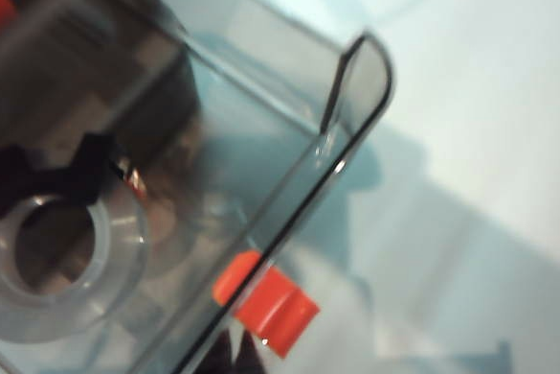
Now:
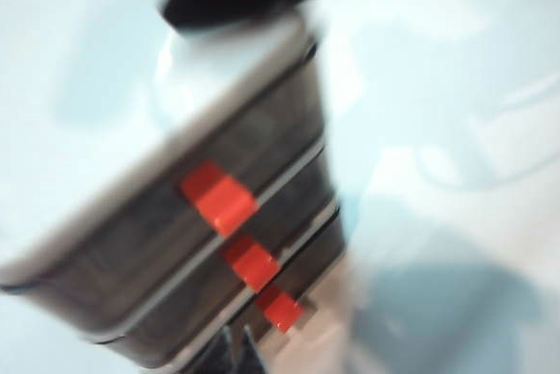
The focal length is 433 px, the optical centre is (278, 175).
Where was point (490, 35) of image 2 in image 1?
out of view
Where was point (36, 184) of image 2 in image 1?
out of view
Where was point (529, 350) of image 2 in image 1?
[393, 217]
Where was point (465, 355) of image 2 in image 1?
[328, 227]
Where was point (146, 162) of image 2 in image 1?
out of view
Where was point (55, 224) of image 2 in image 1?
out of view
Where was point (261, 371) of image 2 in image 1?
on the gripper
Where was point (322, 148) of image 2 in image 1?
out of view
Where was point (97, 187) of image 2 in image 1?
out of view
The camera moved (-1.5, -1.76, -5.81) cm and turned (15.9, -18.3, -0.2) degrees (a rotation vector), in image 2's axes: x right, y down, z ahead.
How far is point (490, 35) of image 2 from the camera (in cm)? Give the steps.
In image 1: out of view, so can't triangulate
Estimated depth ≈ 35.6 cm
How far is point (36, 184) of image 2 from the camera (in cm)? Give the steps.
In image 1: out of view, so can't triangulate
Estimated depth ≈ 13.0 cm
